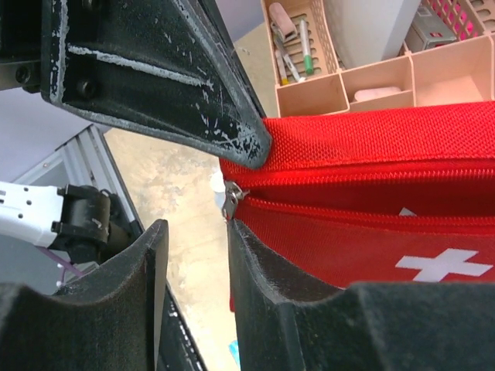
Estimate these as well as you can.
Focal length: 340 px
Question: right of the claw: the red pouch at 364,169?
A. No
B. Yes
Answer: B

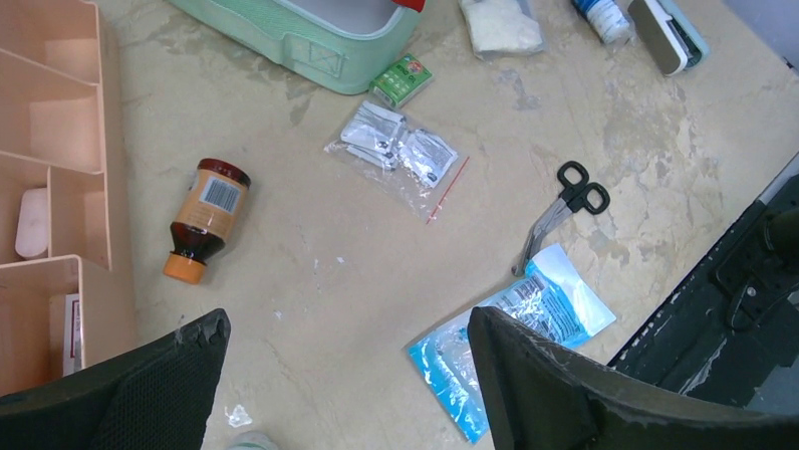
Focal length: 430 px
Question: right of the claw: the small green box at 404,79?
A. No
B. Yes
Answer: B

